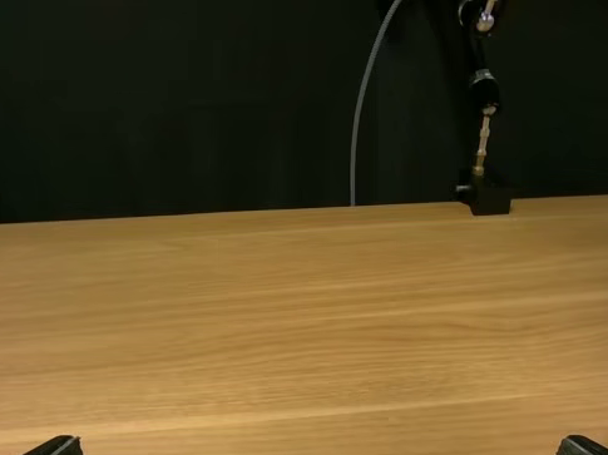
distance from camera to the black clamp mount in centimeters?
58 cm from the camera.
